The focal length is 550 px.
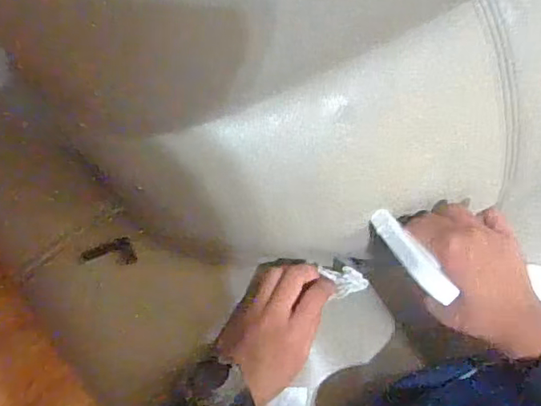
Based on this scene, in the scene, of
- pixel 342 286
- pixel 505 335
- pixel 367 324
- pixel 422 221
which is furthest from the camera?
pixel 367 324

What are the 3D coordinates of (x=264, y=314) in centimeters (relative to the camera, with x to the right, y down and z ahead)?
(-0.5, 9.0, 44.8)

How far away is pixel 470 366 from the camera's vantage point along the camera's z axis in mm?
458

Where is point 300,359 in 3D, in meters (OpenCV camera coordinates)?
(0.024, 0.128, 0.455)

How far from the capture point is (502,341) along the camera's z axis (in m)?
0.38

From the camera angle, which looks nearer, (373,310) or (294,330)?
(294,330)

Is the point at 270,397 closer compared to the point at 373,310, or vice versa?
the point at 270,397

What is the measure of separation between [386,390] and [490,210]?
0.18 meters

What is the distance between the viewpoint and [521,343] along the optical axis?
1.227ft

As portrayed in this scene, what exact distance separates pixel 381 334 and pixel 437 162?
0.21 metres

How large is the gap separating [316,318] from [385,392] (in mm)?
94

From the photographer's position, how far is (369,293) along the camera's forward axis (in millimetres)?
603

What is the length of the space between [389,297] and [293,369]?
178 millimetres

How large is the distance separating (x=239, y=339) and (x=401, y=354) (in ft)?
0.51

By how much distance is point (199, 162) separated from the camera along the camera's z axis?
0.51 m

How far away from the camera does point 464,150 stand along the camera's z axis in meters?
0.46

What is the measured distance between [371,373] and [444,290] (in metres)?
0.12

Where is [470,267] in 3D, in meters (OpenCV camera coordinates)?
(0.149, 0.048, 0.405)

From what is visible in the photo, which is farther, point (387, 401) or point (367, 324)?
point (367, 324)

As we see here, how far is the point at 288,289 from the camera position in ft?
1.49

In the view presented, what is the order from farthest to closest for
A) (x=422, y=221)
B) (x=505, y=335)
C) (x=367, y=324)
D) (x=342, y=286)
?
(x=367, y=324)
(x=342, y=286)
(x=422, y=221)
(x=505, y=335)

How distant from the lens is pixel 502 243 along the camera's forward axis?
425 mm

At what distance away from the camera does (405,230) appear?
1.436ft
